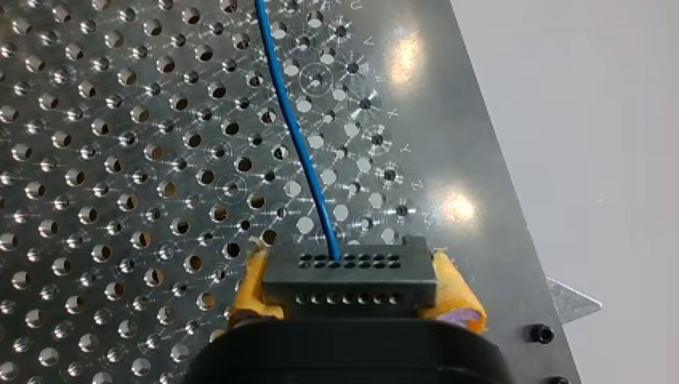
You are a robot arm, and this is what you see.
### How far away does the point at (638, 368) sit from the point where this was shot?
27.9 cm.

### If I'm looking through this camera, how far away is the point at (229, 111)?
24.8 cm.

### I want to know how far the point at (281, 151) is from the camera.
25.5 cm.

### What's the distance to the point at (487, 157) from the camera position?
25.8 cm.

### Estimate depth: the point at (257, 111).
24.8 cm.

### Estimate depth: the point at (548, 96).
27.8 cm.

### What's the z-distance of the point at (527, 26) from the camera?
27.8 cm.

